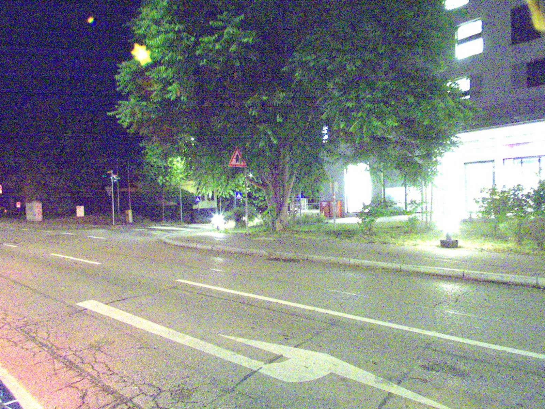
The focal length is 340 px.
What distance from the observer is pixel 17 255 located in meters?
9.54

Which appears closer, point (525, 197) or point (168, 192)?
point (525, 197)

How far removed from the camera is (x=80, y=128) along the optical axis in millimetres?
28468

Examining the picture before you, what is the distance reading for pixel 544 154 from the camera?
17137 millimetres

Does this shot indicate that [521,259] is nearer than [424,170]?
Yes

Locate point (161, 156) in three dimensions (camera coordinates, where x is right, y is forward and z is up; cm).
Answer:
(-443, 1328, 186)

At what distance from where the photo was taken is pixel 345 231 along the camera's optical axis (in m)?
13.6

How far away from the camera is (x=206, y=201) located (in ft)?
152

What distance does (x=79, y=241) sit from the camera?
1346cm

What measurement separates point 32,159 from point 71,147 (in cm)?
321

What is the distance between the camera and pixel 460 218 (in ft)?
51.1

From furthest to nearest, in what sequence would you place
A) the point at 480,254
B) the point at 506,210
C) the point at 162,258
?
the point at 506,210, the point at 162,258, the point at 480,254

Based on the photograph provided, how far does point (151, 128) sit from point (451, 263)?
30.8 feet

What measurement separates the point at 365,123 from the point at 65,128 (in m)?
30.8

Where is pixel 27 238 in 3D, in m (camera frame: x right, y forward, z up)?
(-10.97, 14.59, -1.49)

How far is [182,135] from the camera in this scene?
37.4 feet

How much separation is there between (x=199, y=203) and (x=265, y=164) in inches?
1296

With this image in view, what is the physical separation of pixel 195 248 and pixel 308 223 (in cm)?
1033

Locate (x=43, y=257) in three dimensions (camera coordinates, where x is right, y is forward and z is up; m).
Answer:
(-6.36, 9.07, -1.44)

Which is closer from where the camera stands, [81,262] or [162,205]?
[81,262]

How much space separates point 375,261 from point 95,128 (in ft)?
98.8

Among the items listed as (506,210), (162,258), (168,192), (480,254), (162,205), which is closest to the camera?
(480,254)

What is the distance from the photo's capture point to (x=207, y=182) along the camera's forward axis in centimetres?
1554
